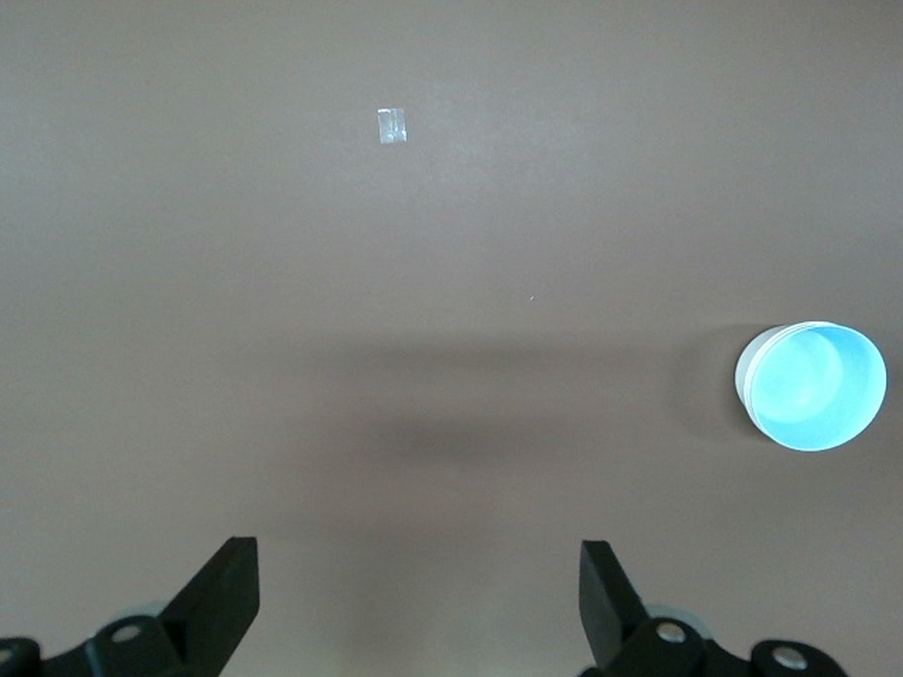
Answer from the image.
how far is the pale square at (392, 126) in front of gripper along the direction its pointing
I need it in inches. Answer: Approximately 14.4 in
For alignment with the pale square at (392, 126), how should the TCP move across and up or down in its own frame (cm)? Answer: 4.9 cm left, 23.4 cm up
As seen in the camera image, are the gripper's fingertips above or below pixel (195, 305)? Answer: Below
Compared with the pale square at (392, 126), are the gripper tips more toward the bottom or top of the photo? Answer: Bottom
